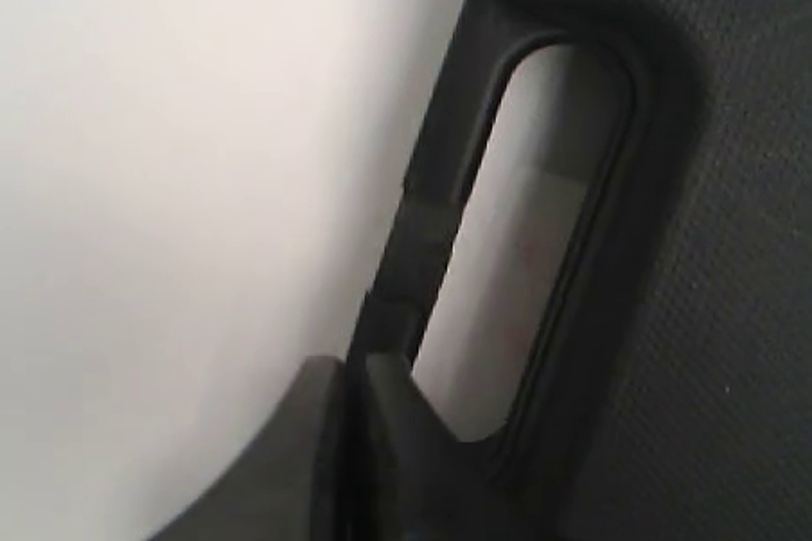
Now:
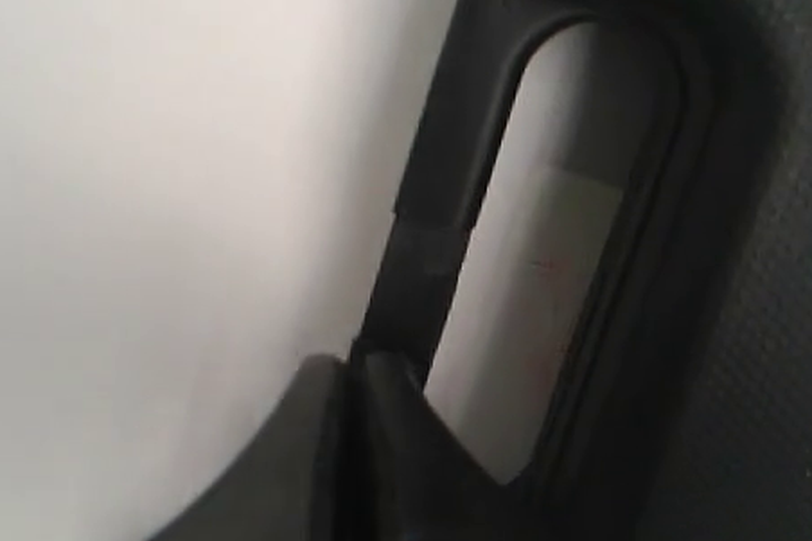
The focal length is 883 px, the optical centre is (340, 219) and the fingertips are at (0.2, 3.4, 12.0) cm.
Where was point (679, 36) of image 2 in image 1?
[627, 52]
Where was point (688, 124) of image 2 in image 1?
[634, 119]
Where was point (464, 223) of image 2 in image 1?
[457, 203]
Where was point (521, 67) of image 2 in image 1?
[506, 78]
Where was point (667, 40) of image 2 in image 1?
[619, 55]
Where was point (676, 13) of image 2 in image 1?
[624, 33]
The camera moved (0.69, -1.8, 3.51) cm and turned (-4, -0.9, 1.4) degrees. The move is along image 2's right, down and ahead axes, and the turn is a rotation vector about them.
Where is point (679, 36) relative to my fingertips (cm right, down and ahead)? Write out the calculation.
Same point in image 1: (627, 52)
Lens distortion: small
Corrected for the turn = (627, 52) rotated by (4, 0.9, -1.4) degrees = (642, -21)
Shift in y = -21 - 36 = -57 px
Pixels from centre = -21 - 219 = -240 px
Depth = (focal length · move down - pixels from centre · move ahead) / shift = (883 · (-1.8) - (-240) · 3.51) / (-57) = (-1589.4 - (-842.4)) / (-57) = -747 / (-57) = 13.1 cm
Right of the camera = (x - centre x) · depth / focal length = (679 - 340) · 13.1 / 883 = 5.0 cm
Down from the camera = (y - centre y) · depth / focal length = (36 - 219) · 13.1 / 883 = -2.7 cm
Offset = (right, down, depth) - fingertips = (5.0, -2.7, 13.1) - (0.2, 3.4, 12.0) = (4.8, -6.1, 1.1) cm
Would the fingertips close on that exact spot? no
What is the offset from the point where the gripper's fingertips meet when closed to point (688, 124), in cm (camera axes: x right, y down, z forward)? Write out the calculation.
Same point in image 1: (634, 119)
Lens distortion: small
Corrected for the turn = (634, 119) rotated by (4, 0.9, -1.4) degrees = (649, 48)
Shift in y = 48 - 124 = -76 px
Pixels from centre = 48 - 219 = -171 px
Depth = (focal length · move down - pixels from centre · move ahead) / shift = (883 · (-1.8) - (-171) · 3.51) / (-76) = (-1589.4 - (-600.21)) / (-76) = -989.19 / (-76) = 13.0 cm
Right of the camera = (x - centre x) · depth / focal length = (688 - 340) · 13.0 / 883 = 5.1 cm
Down from the camera = (y - centre y) · depth / focal length = (124 - 219) · 13.0 / 883 = -1.4 cm
Offset = (right, down, depth) - fingertips = (5.1, -1.4, 13.0) - (0.2, 3.4, 12.0) = (4.9, -4.8, 1.0) cm
Would the fingertips close on that exact spot? no
